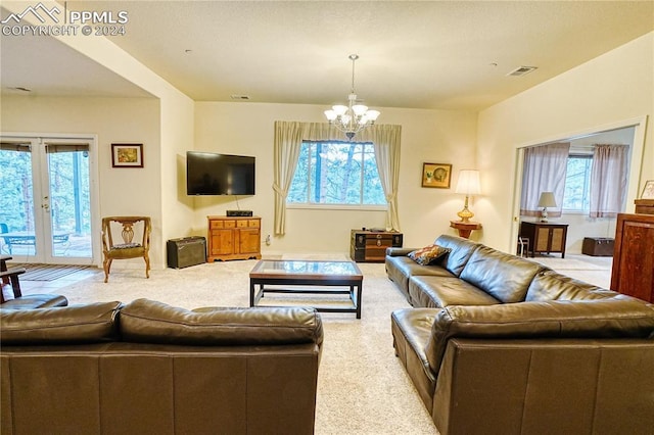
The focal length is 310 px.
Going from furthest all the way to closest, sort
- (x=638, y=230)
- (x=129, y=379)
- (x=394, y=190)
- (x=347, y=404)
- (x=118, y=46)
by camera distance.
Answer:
(x=394, y=190) > (x=118, y=46) > (x=638, y=230) > (x=347, y=404) > (x=129, y=379)

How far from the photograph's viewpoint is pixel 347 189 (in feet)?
19.8

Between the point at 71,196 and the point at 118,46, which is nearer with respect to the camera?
the point at 118,46

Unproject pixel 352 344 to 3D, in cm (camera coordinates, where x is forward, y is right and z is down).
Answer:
(259, 21, 106)

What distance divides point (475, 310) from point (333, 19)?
2.74m

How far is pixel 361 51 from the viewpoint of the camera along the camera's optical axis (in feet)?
11.4

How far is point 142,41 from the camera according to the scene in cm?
332

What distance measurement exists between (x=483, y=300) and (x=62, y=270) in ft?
18.3

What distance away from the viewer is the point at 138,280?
4.24 metres

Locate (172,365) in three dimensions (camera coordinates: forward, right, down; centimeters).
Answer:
(118, -59, 56)

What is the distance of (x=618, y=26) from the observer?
111 inches

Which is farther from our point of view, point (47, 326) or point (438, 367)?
point (438, 367)

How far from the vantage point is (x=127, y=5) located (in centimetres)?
266

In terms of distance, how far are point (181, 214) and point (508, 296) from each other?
4912mm

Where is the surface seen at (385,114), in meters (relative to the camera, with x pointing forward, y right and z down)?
(5.85, 1.11, -1.94)

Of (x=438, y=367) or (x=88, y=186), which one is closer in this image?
(x=438, y=367)

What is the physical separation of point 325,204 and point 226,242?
76.6 inches

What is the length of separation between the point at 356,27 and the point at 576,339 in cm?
296

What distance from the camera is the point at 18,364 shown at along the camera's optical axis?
1143 mm

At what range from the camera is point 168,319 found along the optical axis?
1235 mm

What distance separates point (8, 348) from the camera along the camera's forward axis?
46.0 inches

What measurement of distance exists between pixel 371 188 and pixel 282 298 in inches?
127

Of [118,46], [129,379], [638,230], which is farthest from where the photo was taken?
[118,46]
